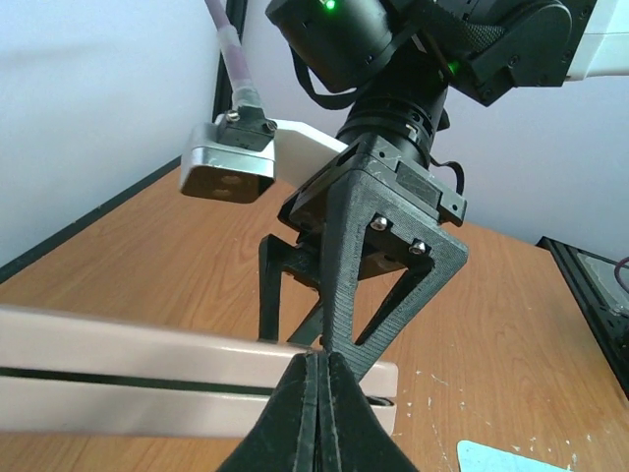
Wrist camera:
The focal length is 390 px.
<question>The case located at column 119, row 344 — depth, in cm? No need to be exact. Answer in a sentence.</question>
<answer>Relative to the camera, the case located at column 119, row 344 sits at a depth of 12 cm.</answer>
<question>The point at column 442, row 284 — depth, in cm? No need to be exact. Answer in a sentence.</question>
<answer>Relative to the camera, the point at column 442, row 284 sits at a depth of 16 cm.</answer>
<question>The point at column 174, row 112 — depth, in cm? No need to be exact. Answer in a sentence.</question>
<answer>Relative to the camera, the point at column 174, row 112 sits at a depth of 66 cm.</answer>
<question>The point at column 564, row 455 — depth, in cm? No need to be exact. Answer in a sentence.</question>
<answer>Relative to the camera, the point at column 564, row 455 sits at a depth of 38 cm.</answer>
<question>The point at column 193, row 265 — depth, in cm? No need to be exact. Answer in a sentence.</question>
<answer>Relative to the camera, the point at column 193, row 265 sits at a depth of 47 cm.</answer>
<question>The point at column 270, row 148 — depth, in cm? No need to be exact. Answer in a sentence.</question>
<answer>Relative to the camera, the point at column 270, row 148 sits at a depth of 19 cm.</answer>
